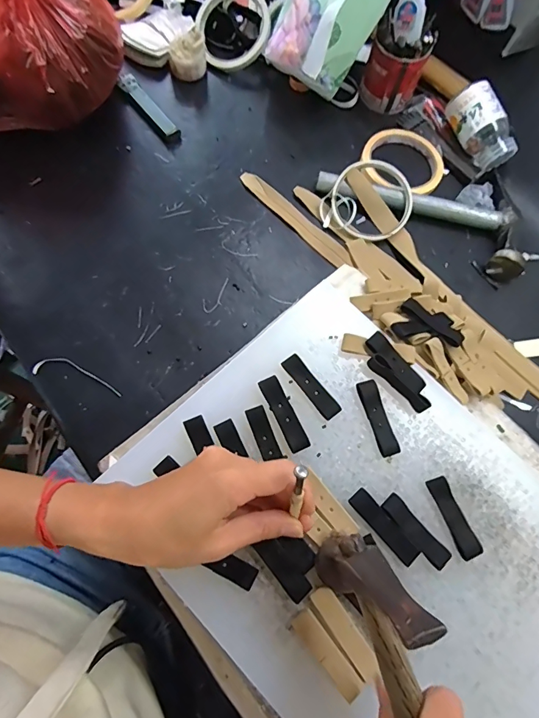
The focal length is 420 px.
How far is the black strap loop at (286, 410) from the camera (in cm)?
33.4
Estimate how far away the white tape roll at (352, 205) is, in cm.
45.0
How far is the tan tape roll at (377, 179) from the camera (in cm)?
48.2
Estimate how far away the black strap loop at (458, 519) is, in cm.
32.2
